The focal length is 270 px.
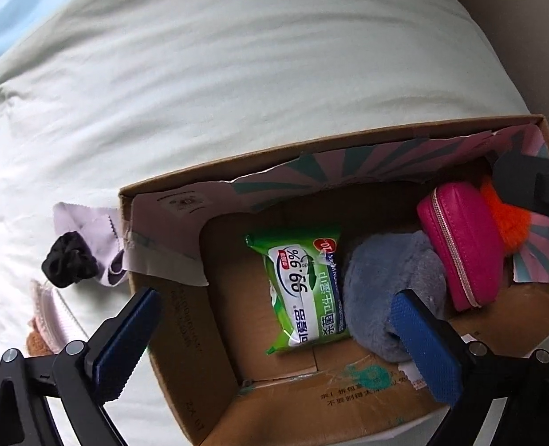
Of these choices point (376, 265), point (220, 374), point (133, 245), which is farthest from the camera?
point (220, 374)

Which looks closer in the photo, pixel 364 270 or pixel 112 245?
pixel 364 270

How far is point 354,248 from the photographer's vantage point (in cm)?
19.8

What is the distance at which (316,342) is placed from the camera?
0.621ft

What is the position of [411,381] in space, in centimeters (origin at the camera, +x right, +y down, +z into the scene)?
(9.2, 10.9, 14.5)

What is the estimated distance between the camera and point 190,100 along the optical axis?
9.50 inches

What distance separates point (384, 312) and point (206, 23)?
0.334 metres

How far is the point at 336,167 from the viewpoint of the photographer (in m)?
0.163

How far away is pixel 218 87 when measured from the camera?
0.241 metres

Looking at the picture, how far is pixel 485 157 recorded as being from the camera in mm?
205

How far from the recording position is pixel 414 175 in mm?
197

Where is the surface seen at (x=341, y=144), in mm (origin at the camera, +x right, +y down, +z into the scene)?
(35, -41, 135)

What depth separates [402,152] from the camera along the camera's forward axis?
0.152 m

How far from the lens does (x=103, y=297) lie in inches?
9.21

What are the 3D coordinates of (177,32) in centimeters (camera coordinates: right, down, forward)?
(-11.6, -22.4, 24.9)

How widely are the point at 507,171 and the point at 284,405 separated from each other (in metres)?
0.193

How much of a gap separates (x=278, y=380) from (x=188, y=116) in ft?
0.838

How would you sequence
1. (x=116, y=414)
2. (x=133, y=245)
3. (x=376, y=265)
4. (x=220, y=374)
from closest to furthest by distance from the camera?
(x=133, y=245) < (x=376, y=265) < (x=220, y=374) < (x=116, y=414)

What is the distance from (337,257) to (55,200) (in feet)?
1.029

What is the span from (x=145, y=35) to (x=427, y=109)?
1.112 feet

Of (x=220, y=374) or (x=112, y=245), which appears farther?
(x=112, y=245)

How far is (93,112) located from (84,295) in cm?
20.9

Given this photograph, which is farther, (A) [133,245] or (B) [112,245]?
(B) [112,245]
